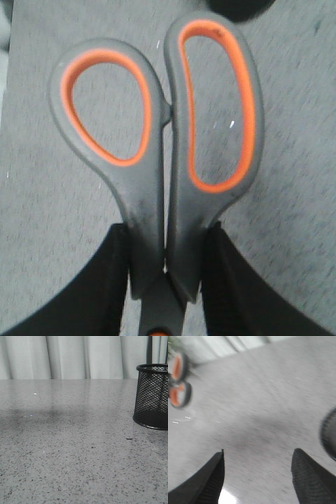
Prompt: How far is pixel (276, 414) from pixel (206, 378)? I need it in inches. Answer in a sentence.
Response: The Euclidean distance from pixel (276, 414) to pixel (206, 378) measures 21.6 in.

Prompt: I'd like the distance from the camera to pixel (276, 414). I need it in inches. Answer in a sentence.
Response: Pixel (276, 414) has a depth from the camera of 16.7 in.

Prompt: What's the depth to pixel (206, 378)? I need it in inches. Answer in a sentence.
Response: The range from the camera to pixel (206, 378) is 33.6 in.

Prompt: From where this photo was taken, how far away is pixel (313, 394)? I need it in inches. Answer in a sentence.
Response: In this image, the depth of pixel (313, 394) is roughly 15.4 in.

Prompt: At what distance from the camera does pixel (274, 389) appear? I need it in inches. Answer in a sentence.
Response: Seen from the camera, pixel (274, 389) lies at a depth of 19.2 in.

Prompt: distance camera pixel (202, 484)
I need it in inches. Answer in a sentence.
Response: From the viewpoint of this photo, pixel (202, 484) is 3.0 in away.

